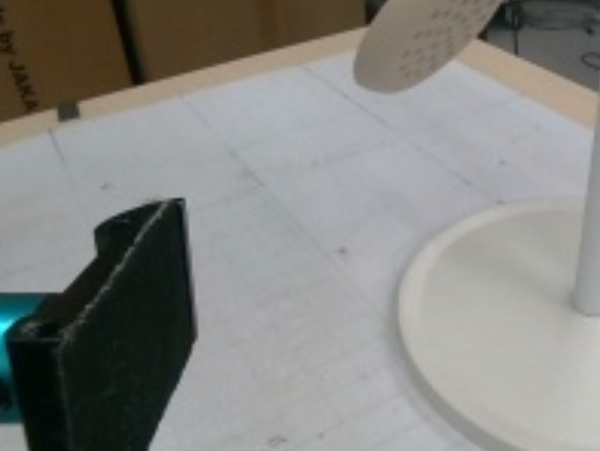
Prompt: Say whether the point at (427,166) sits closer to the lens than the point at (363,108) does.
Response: Yes.

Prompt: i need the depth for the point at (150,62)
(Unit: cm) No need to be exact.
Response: 201

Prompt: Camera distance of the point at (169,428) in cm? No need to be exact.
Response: 33

